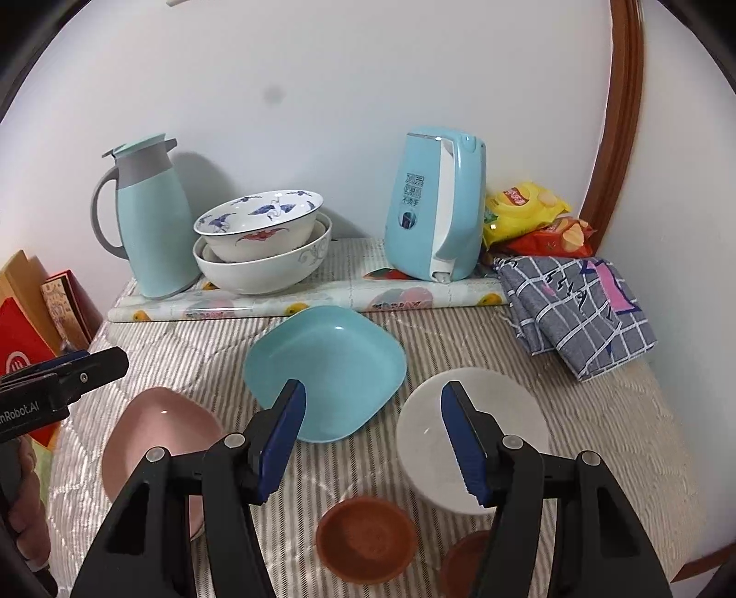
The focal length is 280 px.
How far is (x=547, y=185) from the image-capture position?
18.13 inches

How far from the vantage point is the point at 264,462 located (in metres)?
0.068

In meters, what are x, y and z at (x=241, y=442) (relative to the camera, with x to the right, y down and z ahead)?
(-0.039, 0.039, 0.072)

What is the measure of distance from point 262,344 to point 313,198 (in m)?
0.224

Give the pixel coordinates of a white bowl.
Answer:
(496,413)

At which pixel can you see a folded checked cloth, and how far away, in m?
[576,307], 0.318 m

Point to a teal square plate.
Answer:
(327,372)

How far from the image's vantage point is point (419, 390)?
0.213m

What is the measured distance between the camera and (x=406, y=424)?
0.650 feet

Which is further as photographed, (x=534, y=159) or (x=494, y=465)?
(x=534, y=159)

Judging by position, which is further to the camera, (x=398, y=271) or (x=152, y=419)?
(x=398, y=271)

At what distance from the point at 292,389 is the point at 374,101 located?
1.372 feet

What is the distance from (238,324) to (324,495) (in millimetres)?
229

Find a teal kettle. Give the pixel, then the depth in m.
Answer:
(437, 208), 0.319 m

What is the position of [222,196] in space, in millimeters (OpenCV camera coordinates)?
(-253, -196, 397)

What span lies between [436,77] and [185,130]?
0.402 m

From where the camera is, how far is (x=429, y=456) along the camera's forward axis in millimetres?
192

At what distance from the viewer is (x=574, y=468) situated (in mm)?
61

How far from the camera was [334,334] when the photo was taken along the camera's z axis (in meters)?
0.312

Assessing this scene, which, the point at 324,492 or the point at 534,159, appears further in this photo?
the point at 534,159

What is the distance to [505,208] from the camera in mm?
407
